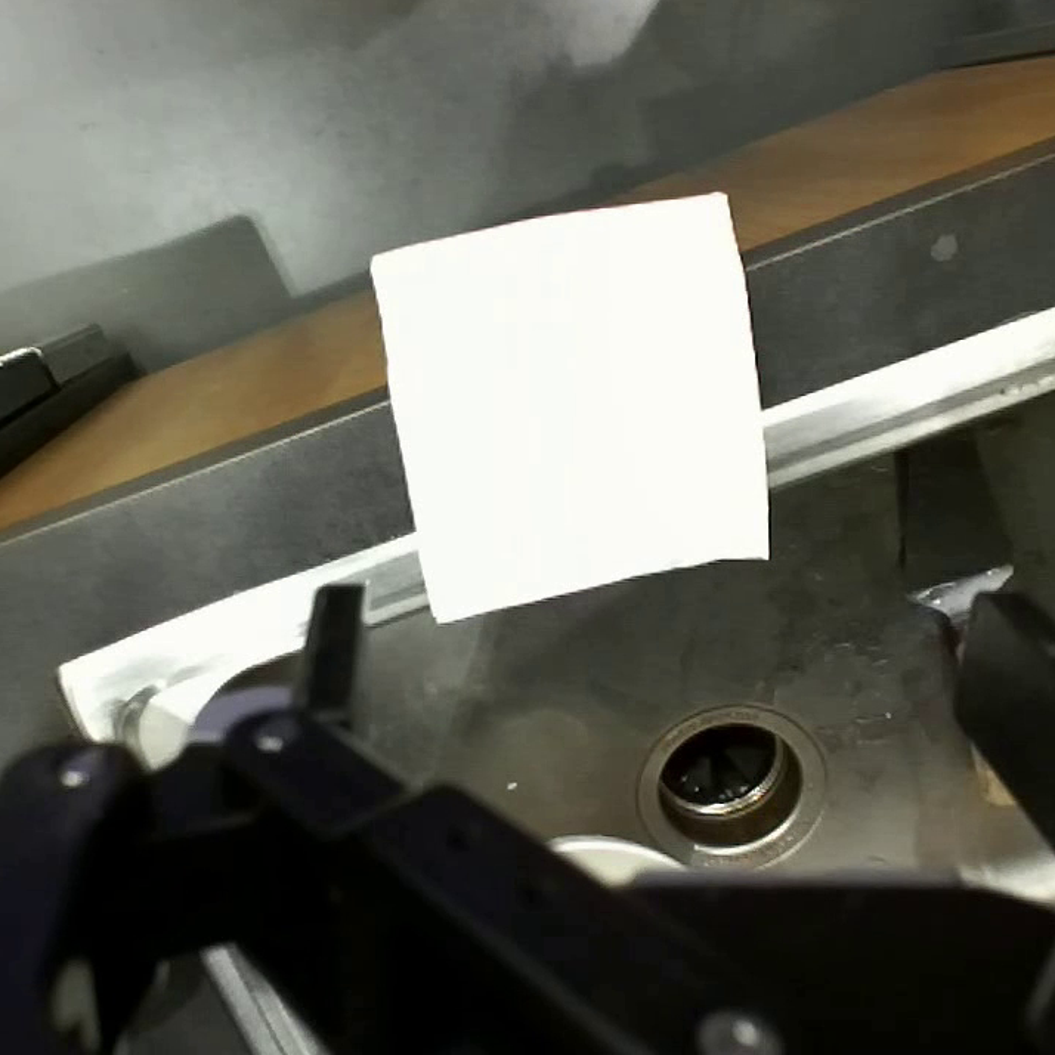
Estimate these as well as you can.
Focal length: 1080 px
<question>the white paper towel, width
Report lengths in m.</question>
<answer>0.142 m</answer>
